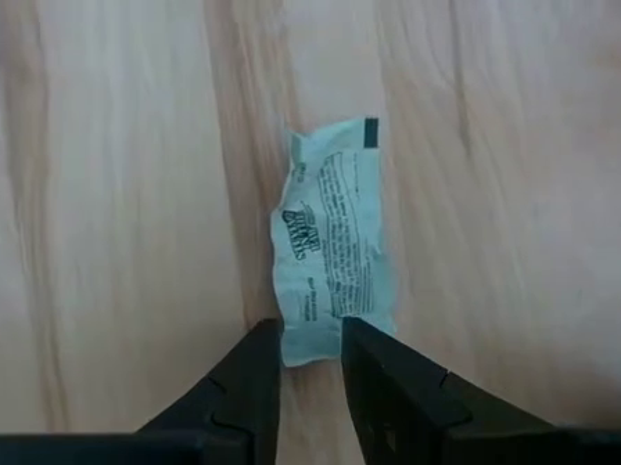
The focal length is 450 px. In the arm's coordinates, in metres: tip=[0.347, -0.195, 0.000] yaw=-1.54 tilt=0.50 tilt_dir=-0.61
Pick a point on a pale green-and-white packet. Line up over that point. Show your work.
Pale green-and-white packet: at (331, 262)
Going straight down, the gripper lands at: (307, 332)
Gap right in the image ≈ 0.005 m
Gap up in the image ≈ 0.018 m
Image right, in the arm's axes = (cos(yaw), sin(yaw)) = (cos(-1.54), sin(-1.54)) = (0.031, -1.000)
Image up, in the arm's axes = (-sin(yaw), cos(yaw)) = (1.000, 0.031)
Move = gap right × image right + gap up × image up = 0.005 × (0.031, -1.000) + 0.018 × (1.000, 0.031) = (0.018, -0.004) m
Target = tip + move = (0.347, -0.195) + (0.018, -0.004) = (0.365, -0.199) m
Length of the move = √(0.018² + (-0.004)²) = 0.018 m
Lined up before the move (within 0.02 m)? 0.018 < 0.02, so yes
